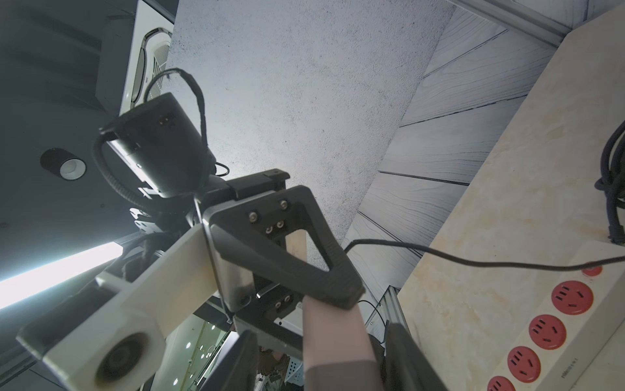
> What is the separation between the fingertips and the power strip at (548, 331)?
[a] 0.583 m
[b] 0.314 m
b
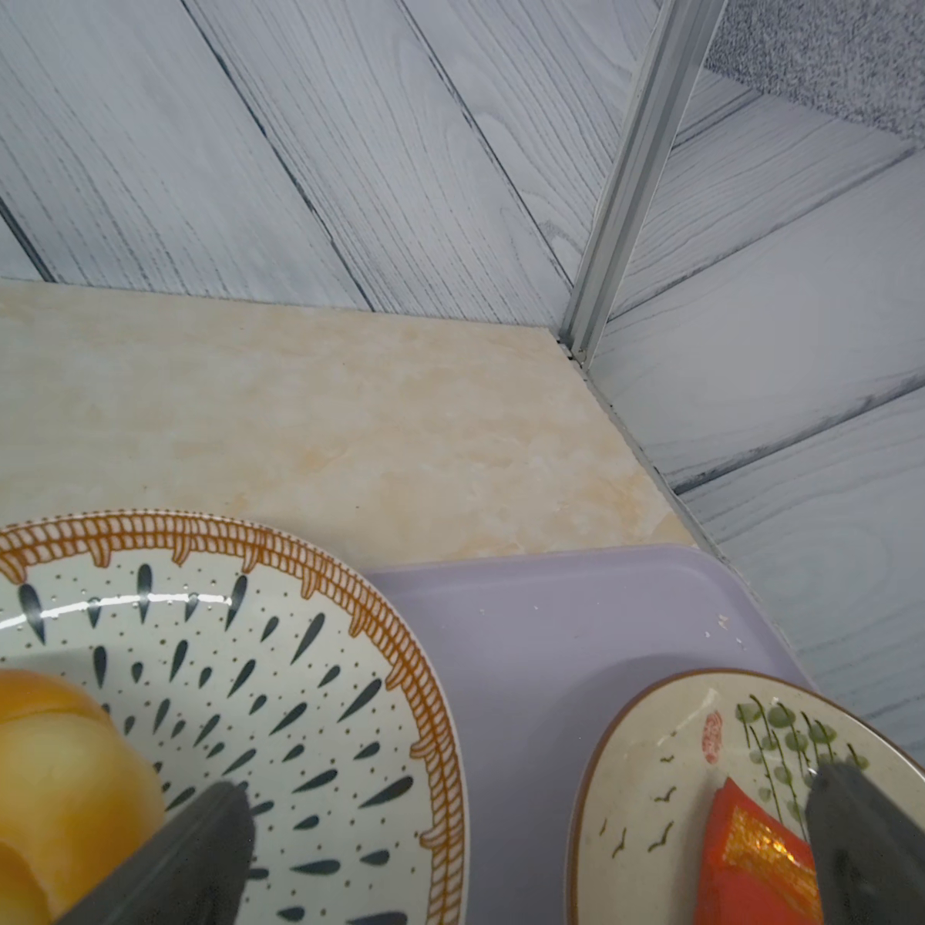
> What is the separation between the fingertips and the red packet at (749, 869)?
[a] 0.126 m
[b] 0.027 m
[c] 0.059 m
a
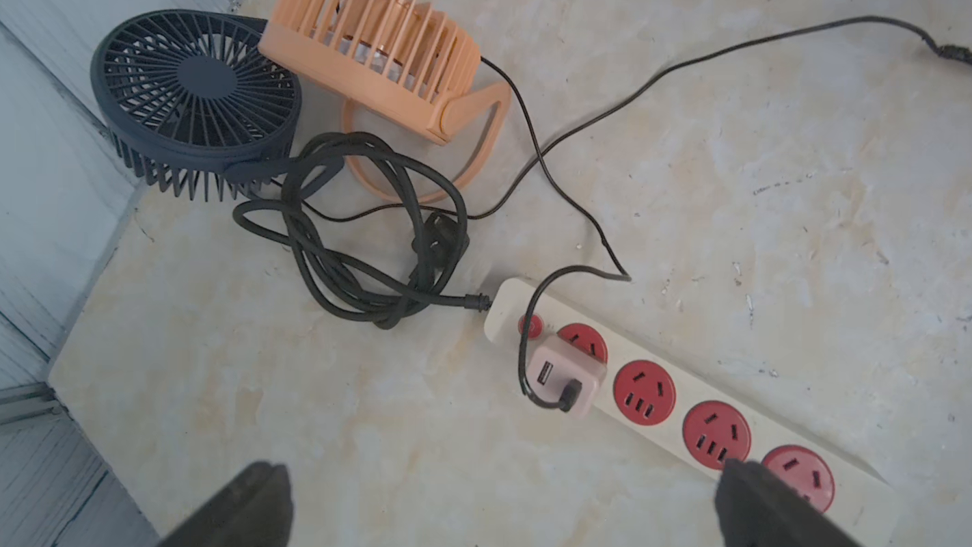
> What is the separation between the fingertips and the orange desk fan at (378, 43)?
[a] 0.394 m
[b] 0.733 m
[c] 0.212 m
c
